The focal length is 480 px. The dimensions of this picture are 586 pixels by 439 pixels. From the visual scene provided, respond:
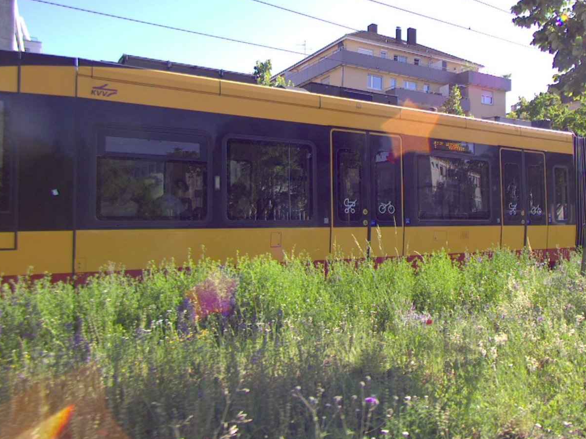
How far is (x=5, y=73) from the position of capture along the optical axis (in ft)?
19.4

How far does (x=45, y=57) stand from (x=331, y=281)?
14.8 ft

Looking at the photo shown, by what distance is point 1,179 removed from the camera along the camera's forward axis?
5.90 m

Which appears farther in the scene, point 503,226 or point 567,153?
point 567,153

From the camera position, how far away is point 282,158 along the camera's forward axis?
7647mm

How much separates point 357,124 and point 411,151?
4.12ft

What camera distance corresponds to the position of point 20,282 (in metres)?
6.01

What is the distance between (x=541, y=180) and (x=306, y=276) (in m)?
6.51

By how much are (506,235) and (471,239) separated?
1039 mm

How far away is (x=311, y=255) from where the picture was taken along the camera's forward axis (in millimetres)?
7754

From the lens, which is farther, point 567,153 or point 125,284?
point 567,153

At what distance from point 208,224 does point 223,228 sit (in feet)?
0.76

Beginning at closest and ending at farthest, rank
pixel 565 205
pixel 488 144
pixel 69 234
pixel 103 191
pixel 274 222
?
pixel 69 234
pixel 103 191
pixel 274 222
pixel 488 144
pixel 565 205

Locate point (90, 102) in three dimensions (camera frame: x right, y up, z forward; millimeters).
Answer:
(-2526, 1420, 6260)

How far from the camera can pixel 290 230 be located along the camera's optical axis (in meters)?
7.57

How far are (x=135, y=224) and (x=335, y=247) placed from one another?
3.19 m

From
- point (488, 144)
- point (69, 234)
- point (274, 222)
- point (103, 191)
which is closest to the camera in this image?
point (69, 234)

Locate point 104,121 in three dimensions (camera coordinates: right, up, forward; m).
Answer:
(-2.40, 1.22, 6.40)

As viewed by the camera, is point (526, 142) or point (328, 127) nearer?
point (328, 127)

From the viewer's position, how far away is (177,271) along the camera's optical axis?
21.9 feet

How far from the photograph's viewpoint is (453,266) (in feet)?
25.1

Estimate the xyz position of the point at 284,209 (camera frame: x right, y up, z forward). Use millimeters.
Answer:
(-126, 147, 7502)

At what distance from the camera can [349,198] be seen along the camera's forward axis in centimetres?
833
